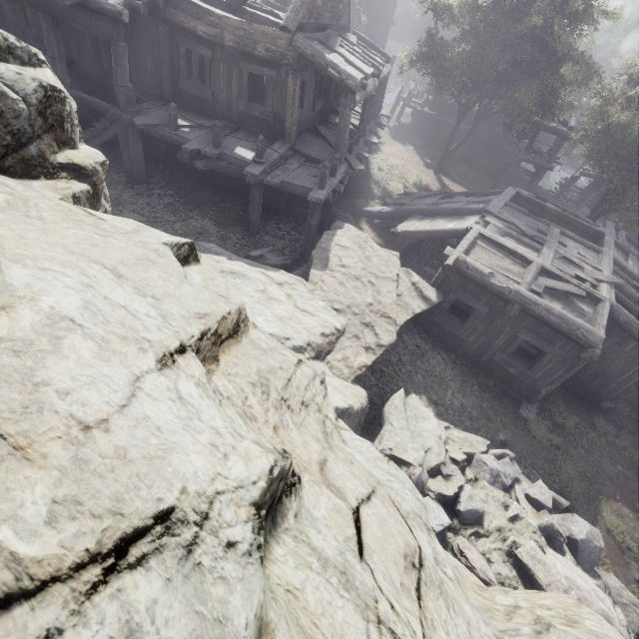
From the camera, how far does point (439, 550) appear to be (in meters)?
2.64

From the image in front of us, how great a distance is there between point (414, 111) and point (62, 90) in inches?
1477

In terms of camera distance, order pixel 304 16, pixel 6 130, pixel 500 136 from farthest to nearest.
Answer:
pixel 500 136 > pixel 304 16 > pixel 6 130

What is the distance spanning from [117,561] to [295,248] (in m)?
12.1

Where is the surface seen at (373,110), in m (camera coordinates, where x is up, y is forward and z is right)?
(11.75, 17.95, 3.06)

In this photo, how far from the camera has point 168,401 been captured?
1431 mm

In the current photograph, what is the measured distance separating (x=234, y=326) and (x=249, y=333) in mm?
324

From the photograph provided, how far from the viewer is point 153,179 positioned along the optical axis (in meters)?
12.5

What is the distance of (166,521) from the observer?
3.23 feet

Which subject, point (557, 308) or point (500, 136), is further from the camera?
point (500, 136)

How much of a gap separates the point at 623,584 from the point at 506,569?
4.10 meters

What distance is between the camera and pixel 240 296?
23.8 ft

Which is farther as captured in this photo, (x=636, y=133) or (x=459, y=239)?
(x=636, y=133)

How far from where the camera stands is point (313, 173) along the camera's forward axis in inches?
441

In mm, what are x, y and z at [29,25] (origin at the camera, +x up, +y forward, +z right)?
(10936, 11883, -10787)

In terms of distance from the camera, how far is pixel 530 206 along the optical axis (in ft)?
51.3

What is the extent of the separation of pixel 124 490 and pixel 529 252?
13.0 meters

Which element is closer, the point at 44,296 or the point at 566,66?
the point at 44,296

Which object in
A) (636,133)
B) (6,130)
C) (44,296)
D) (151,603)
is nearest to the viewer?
(151,603)

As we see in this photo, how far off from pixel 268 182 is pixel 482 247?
24.6 ft

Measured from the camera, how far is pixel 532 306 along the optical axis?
30.0 feet

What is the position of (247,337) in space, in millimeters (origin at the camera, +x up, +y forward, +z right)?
(-168, 2906, -658)

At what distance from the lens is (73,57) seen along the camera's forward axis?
12078mm
